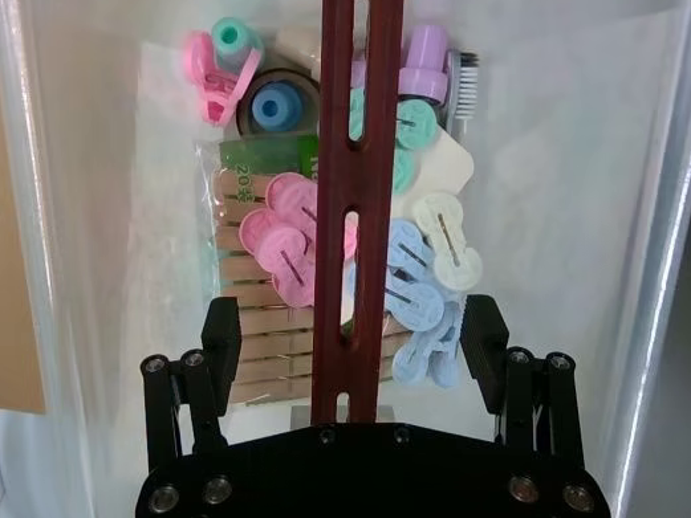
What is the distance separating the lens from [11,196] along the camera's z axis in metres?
0.334

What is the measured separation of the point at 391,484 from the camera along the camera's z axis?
0.112 metres

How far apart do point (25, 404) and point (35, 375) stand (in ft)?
0.087

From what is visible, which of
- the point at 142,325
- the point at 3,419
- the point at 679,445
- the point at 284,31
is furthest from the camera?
the point at 679,445

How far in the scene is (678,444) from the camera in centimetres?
106.5

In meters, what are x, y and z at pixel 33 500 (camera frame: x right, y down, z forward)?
(-0.356, 0.276, 0.569)

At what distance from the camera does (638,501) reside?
111.4 centimetres

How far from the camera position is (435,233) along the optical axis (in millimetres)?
274

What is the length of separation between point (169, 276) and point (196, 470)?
0.755ft

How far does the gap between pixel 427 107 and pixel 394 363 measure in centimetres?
14.0

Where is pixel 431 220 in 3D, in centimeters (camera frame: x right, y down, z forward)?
(4.4, -2.0, 27.4)

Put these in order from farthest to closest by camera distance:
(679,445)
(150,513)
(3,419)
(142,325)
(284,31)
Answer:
(679,445), (3,419), (142,325), (284,31), (150,513)

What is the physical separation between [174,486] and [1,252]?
314mm

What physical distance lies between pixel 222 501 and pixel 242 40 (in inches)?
8.17

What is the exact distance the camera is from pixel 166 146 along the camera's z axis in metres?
0.302

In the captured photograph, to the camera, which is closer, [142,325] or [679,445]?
[142,325]

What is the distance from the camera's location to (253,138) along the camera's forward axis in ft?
0.861

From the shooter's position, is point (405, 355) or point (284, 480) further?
point (405, 355)

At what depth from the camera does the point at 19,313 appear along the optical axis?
358mm

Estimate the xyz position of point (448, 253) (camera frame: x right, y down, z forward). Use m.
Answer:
(0.054, -0.003, 0.275)

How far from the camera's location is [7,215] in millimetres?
337

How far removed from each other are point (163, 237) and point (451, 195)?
175mm
